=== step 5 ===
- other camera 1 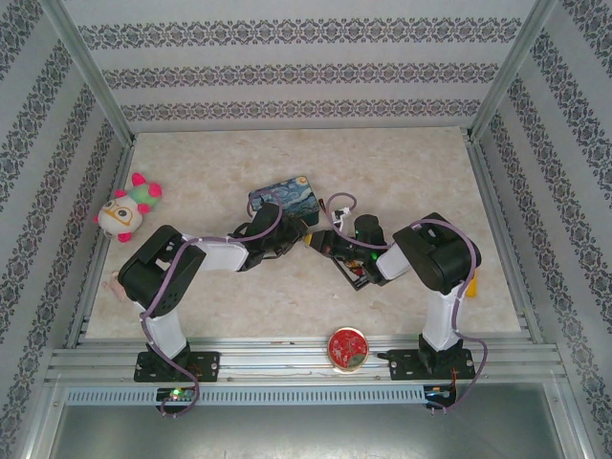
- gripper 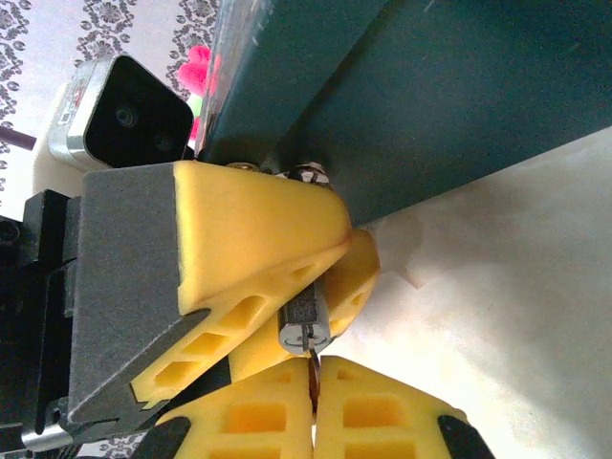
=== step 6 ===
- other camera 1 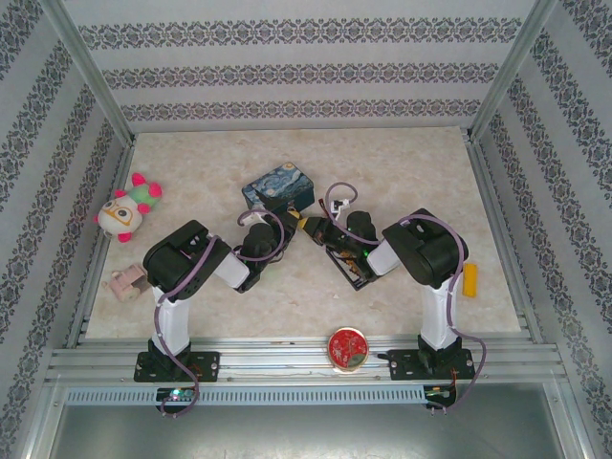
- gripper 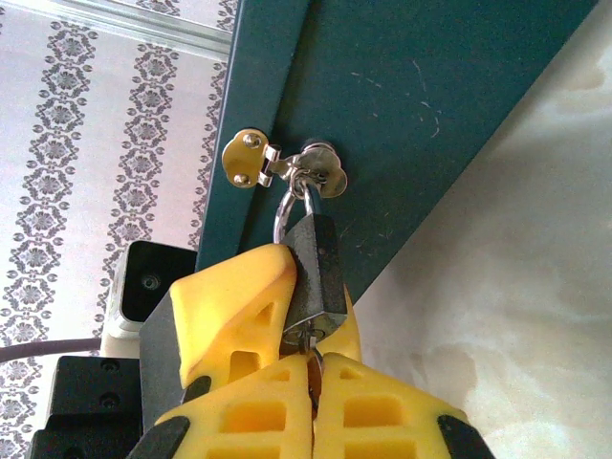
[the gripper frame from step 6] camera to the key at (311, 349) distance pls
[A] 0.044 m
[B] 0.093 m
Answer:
[B]
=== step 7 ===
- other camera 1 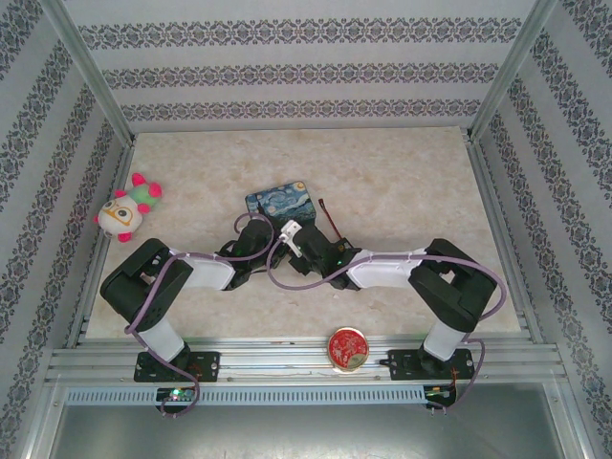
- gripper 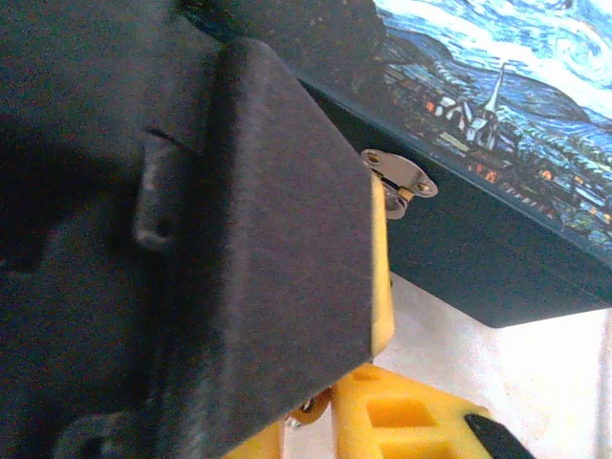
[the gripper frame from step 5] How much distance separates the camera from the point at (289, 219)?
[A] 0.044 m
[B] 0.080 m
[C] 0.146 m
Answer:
[B]
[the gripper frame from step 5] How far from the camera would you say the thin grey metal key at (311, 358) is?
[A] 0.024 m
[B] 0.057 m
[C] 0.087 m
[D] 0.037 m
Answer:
[C]
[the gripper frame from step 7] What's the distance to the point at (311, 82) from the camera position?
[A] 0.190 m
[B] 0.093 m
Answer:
[B]
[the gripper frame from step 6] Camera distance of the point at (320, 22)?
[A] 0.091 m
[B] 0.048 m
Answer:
[A]
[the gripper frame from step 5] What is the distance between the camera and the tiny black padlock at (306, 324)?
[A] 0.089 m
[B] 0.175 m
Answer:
[A]
